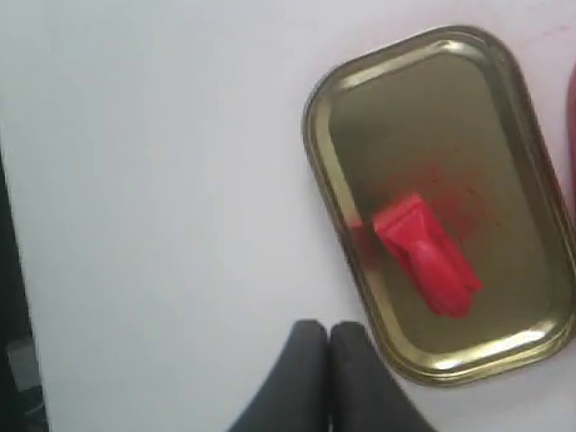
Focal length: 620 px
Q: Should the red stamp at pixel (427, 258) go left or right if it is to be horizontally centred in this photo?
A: Left.
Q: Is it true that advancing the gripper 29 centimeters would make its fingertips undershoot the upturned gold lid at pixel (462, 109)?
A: No.
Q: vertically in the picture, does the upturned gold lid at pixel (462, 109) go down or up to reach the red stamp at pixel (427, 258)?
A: Down.
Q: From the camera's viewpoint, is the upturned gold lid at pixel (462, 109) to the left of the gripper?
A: No.
